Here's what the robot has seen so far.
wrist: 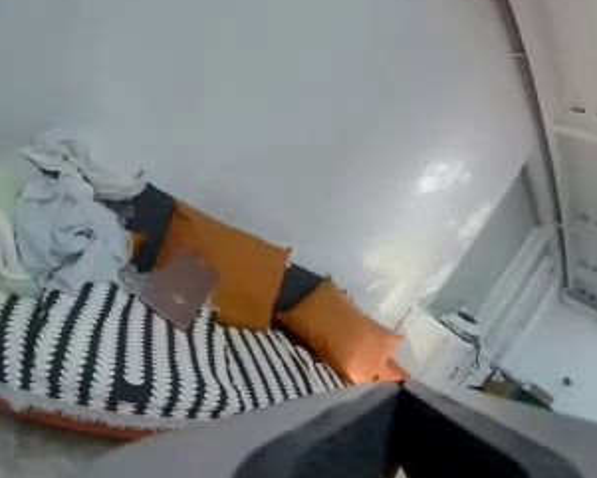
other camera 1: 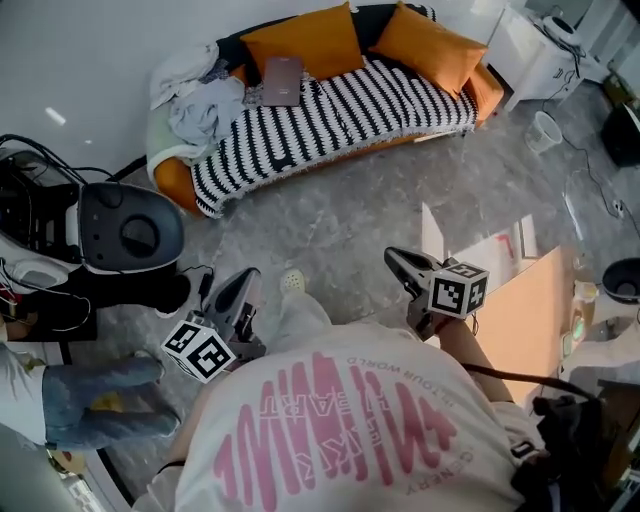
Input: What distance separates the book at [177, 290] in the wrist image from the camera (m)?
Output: That's 0.88 meters.
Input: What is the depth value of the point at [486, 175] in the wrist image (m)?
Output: Roughly 1.82 meters.
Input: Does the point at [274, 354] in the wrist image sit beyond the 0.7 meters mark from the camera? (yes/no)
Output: Yes
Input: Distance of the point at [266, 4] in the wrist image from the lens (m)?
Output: About 0.95 meters from the camera.
